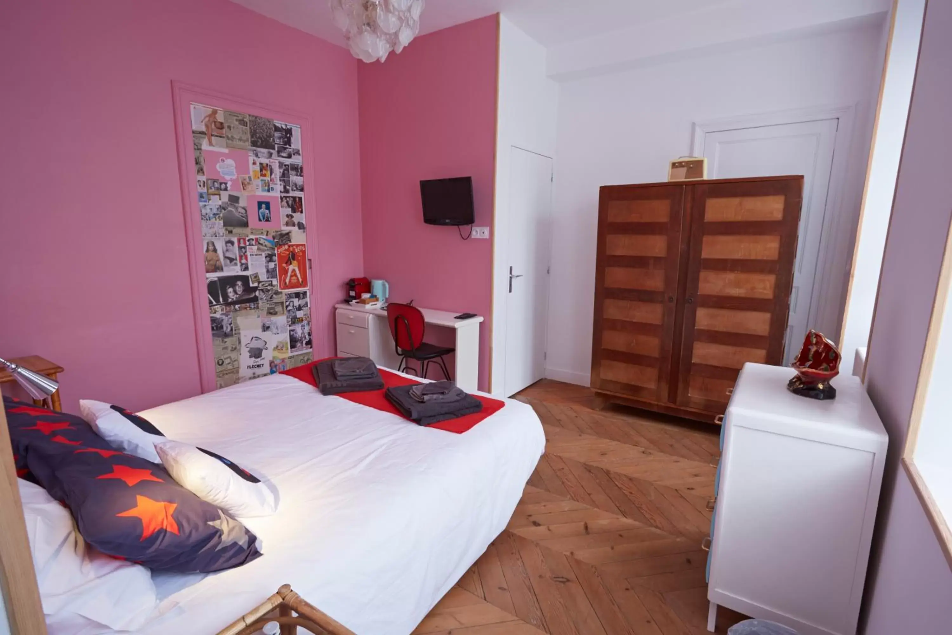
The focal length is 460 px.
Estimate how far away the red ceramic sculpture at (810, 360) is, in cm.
168.9
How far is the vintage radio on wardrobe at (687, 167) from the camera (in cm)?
318.0
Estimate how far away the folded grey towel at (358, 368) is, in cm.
249.8
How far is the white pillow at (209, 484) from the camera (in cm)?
128.6
